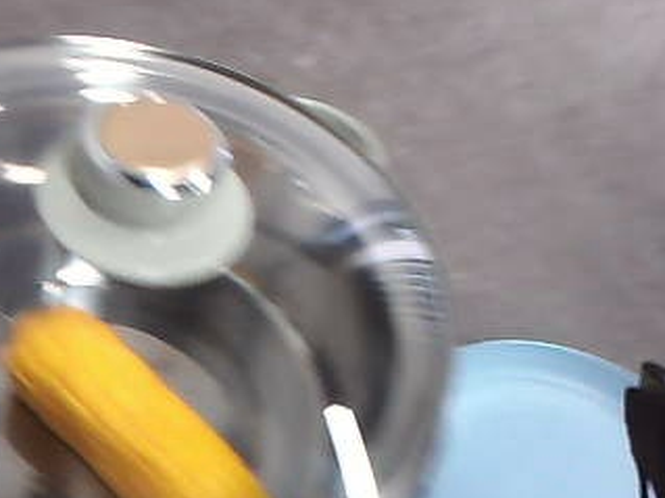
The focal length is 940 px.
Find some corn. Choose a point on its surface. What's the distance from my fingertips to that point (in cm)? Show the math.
Where the fingertips would meet: at (315, 398), depth ≈ 13.3 cm
Corn: at (138, 426), depth ≈ 35.2 cm
Forward = object depth − fingertip depth = 35.2 − 13.3 = 21.9 cm
Right of the fingertips ≈ -6.6 cm
Down from the fingertips ≈ 5.5 cm
Straight-line distance = √(forward² + right² + down²) = √(21.9² + (-6.6)² + 5.5²) = 23.5 cm
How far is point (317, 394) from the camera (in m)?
0.42
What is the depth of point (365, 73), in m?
0.70
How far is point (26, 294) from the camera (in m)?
0.40
